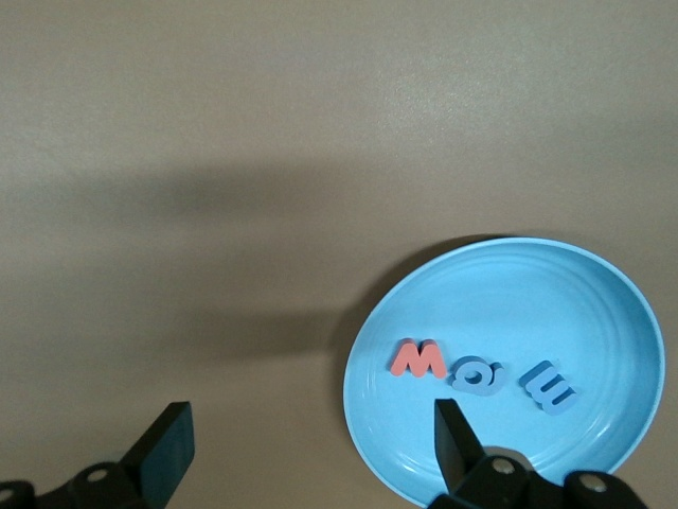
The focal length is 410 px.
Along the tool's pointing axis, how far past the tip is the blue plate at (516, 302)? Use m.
0.093 m
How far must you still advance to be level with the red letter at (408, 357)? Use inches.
3.6 in
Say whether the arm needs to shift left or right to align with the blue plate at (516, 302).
Right
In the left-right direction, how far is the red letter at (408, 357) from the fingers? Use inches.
Right 2.1 in
